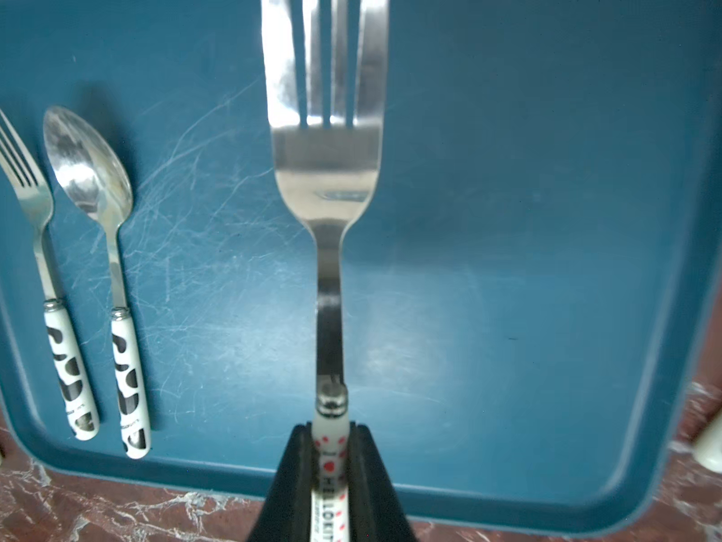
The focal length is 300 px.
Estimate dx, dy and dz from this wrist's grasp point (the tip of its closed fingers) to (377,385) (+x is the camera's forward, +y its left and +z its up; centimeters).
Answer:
(7.4, -1.7, -0.9)

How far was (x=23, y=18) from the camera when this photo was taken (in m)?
0.132

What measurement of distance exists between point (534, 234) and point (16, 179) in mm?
268

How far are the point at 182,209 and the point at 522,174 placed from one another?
6.46 inches

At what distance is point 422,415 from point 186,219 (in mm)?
161

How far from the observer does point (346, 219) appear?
4.60 inches

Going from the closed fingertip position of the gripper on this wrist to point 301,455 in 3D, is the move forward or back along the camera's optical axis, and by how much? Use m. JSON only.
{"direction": "back", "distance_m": 0.019}

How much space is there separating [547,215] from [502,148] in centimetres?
3.5

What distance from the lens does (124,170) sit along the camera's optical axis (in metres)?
0.137

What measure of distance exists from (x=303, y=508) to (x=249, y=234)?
0.118 meters

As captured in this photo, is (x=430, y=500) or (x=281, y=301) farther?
(x=430, y=500)

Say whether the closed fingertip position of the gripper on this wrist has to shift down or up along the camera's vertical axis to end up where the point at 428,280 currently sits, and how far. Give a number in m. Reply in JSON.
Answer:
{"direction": "up", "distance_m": 0.045}

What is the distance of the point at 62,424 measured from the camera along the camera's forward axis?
0.624 ft

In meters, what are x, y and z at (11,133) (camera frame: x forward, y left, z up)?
(0.139, 0.181, 0.067)

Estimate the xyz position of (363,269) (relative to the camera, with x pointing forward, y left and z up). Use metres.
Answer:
(0.154, -0.001, 0.001)

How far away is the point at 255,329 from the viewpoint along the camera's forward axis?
163 mm

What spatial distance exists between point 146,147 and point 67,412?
0.522ft

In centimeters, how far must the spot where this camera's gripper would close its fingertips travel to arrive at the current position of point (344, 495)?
1.5

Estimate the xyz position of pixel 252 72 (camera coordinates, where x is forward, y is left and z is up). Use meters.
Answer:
(0.135, 0.051, 0.085)

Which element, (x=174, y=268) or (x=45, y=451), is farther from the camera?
(x=45, y=451)

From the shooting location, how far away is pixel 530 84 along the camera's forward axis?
135 millimetres

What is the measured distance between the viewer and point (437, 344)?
0.532ft

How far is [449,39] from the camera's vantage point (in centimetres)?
13.1

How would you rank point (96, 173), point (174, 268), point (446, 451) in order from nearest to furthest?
point (96, 173), point (174, 268), point (446, 451)

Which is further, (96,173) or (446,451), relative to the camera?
(446,451)

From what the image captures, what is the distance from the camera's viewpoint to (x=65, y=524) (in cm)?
21.7

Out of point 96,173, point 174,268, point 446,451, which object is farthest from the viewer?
point 446,451
